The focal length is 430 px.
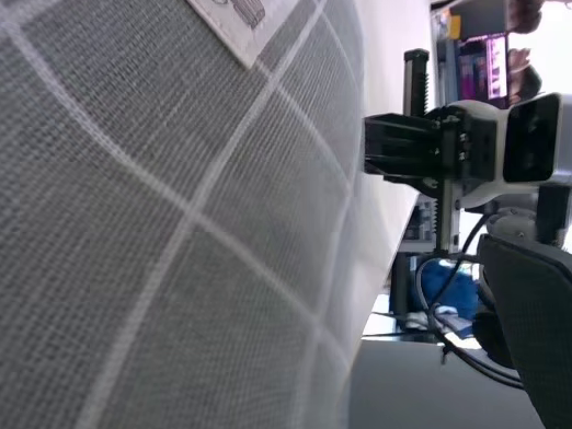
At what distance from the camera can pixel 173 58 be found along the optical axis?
0.080 metres

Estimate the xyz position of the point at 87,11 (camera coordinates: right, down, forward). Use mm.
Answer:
(-36, -37, 79)

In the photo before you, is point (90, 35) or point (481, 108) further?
point (481, 108)

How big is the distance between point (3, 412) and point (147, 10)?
0.251ft

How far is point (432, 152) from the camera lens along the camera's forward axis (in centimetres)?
22.6

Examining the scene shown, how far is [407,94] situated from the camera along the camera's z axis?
0.869ft

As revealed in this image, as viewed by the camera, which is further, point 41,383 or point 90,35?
point 90,35

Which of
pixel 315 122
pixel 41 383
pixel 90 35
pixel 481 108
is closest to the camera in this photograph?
pixel 41 383

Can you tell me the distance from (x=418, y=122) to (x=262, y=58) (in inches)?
6.11

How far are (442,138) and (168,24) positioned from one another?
0.557ft

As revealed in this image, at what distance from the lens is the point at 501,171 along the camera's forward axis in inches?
8.68

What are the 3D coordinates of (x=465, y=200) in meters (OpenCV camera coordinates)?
(0.098, -0.007, 0.232)

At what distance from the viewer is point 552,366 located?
0.070 meters

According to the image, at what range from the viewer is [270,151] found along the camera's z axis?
9.7cm

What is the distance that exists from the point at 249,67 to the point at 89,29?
31 millimetres

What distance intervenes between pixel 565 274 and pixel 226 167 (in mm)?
64

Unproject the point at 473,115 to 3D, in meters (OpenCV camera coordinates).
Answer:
(0.100, -0.053, 0.225)

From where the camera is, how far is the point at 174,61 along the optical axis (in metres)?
0.079

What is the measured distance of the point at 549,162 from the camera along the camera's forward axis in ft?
0.619

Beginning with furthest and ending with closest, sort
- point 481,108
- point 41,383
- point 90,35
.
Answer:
point 481,108, point 90,35, point 41,383

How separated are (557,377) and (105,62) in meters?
0.093

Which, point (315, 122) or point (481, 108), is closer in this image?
point (315, 122)

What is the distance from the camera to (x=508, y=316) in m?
0.082
